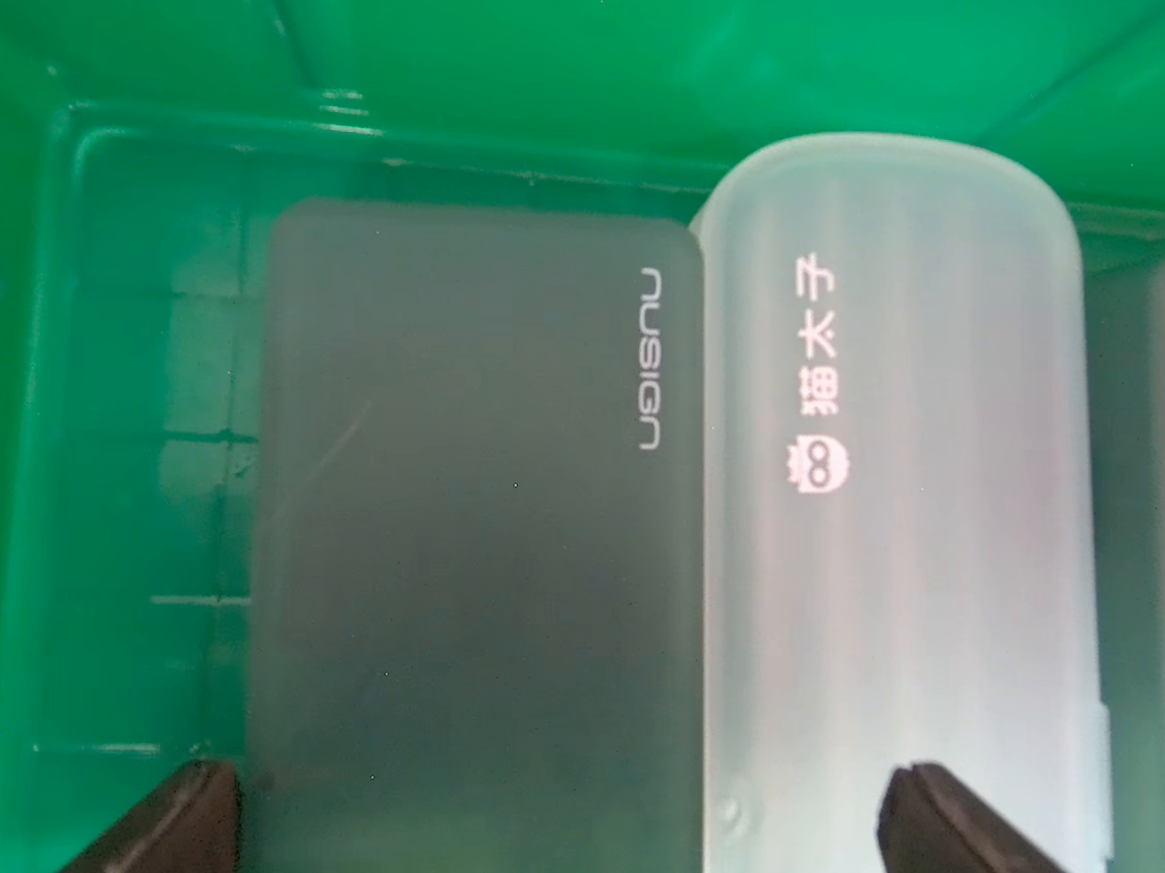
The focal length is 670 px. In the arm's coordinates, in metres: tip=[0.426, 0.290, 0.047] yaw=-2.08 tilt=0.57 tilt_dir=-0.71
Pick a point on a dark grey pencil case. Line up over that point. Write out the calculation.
Dark grey pencil case: pixel (468, 555)
Where the gripper would land: (586, 790)
Offset right in the picture ≈ -0.019 m
Offset up in the picture ≈ 0.033 m
Picture right, in the arm's axes = (cos(yaw), sin(yaw)) = (cos(-2.08), sin(-2.08)) = (-0.487, -0.873)
Picture up, in the arm's axes = (-sin(yaw), cos(yaw)) = (0.873, -0.487)
Move = offset right * picture right + offset up * picture up = -0.019 * (-0.487, -0.873) + 0.033 * (0.873, -0.487) = (0.038, 0.001) m
New position = tip + move = (0.426, 0.290) + (0.038, 0.001) = (0.464, 0.291) m
Distance to move = sqrt(0.038^2 + 0.001^2) = 0.038 m
Lined up before moving (within 0.02 m)? 0.038 >= 0.02, so no
